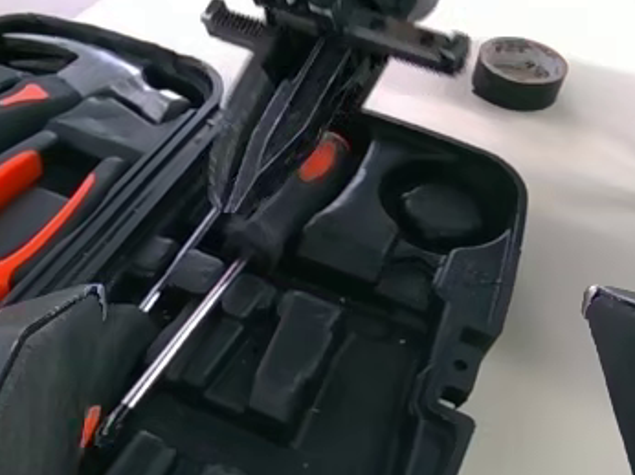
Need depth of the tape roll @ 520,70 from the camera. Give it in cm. Estimated at 41.5 cm.
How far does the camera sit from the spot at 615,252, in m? 0.333 m, roughly.
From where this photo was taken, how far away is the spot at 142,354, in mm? Close to 243 mm.
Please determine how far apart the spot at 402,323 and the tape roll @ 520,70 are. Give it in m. The distance is about 0.204 m.
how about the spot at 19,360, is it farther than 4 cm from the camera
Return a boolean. True
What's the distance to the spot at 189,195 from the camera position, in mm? The camera is 298 mm from the spot at 189,195.
